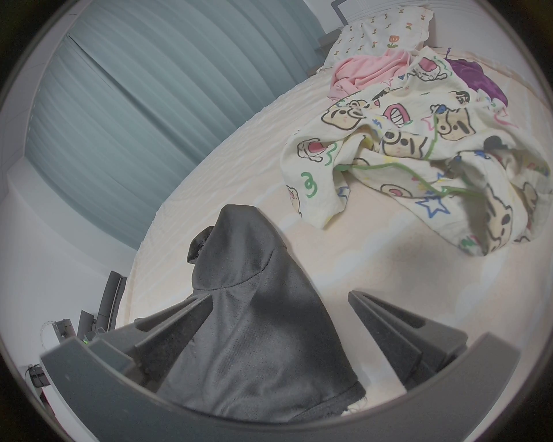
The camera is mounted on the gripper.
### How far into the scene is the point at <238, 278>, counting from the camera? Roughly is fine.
Roughly 14 centimetres.

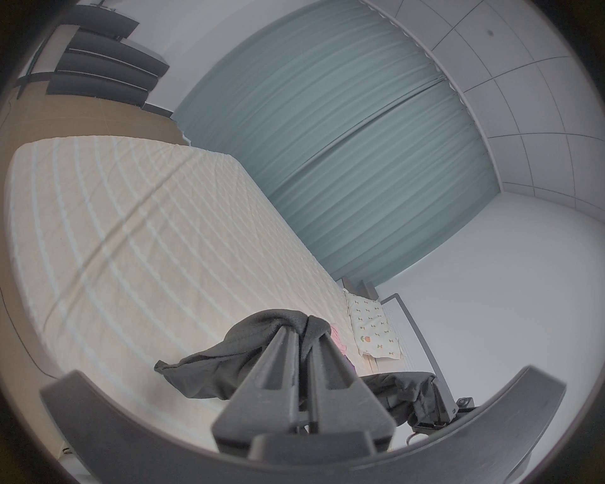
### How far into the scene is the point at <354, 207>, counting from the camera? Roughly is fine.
Roughly 160 centimetres.

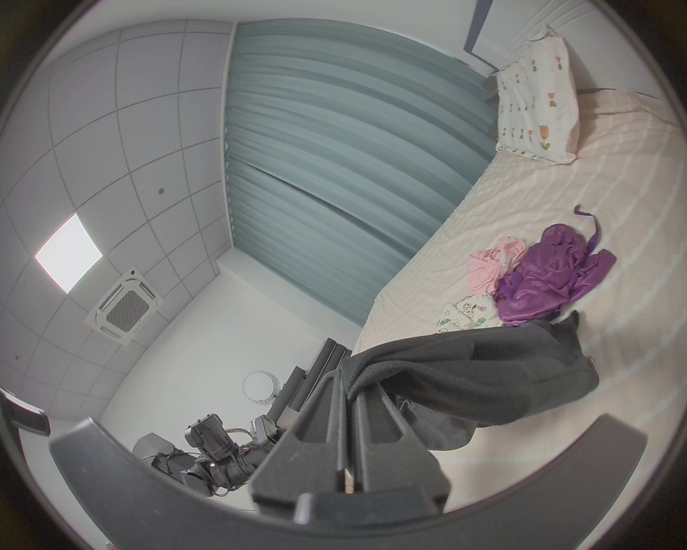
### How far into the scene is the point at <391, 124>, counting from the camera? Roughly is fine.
Roughly 111 centimetres.

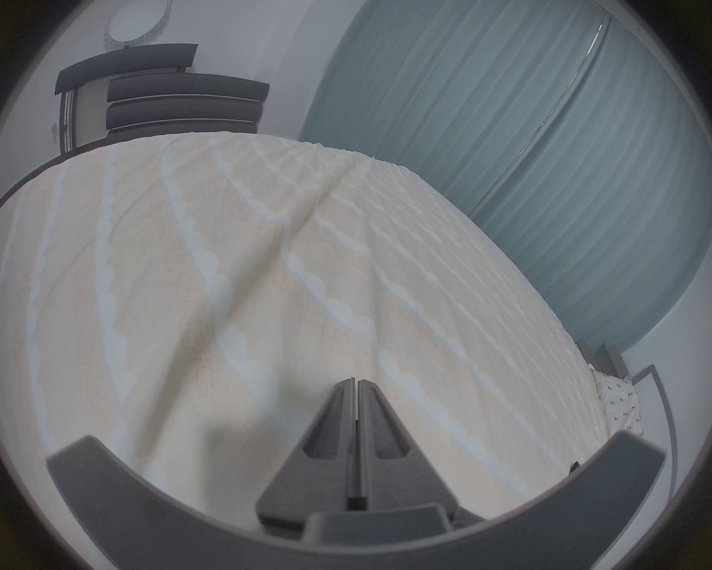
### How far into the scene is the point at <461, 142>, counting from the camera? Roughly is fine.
Roughly 93 centimetres.

